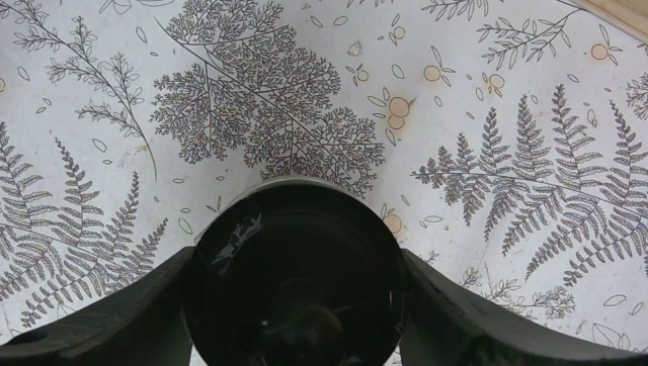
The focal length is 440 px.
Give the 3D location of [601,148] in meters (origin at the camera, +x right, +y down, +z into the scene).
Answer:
(0.145, -0.018, 0.237)

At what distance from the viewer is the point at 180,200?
0.220m

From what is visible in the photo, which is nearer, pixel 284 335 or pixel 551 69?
pixel 284 335

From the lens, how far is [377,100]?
0.746ft

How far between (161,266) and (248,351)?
0.112 feet

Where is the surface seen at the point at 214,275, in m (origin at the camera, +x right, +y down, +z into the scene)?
(-0.029, 0.024, 0.112)

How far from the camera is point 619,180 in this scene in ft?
0.782

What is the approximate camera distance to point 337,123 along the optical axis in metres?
0.226

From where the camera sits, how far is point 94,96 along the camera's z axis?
215 mm

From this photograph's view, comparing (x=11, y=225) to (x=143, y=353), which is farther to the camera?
(x=11, y=225)

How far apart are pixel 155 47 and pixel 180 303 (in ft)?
0.497

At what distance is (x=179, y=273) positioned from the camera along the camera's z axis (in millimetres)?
114

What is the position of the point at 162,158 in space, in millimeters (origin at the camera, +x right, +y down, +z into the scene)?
(-82, -12, 219)

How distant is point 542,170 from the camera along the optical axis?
9.25 inches

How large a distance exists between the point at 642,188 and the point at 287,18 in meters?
0.206

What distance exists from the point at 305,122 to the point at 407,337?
12.9 centimetres

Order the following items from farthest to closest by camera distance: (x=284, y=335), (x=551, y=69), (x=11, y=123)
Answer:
(x=551, y=69) > (x=11, y=123) > (x=284, y=335)

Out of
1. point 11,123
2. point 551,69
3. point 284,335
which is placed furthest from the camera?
point 551,69

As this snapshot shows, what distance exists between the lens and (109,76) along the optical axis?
0.708 feet

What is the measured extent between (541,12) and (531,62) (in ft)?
0.083

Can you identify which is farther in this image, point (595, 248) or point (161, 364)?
point (595, 248)

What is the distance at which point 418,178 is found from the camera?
230mm

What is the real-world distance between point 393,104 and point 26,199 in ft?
0.632
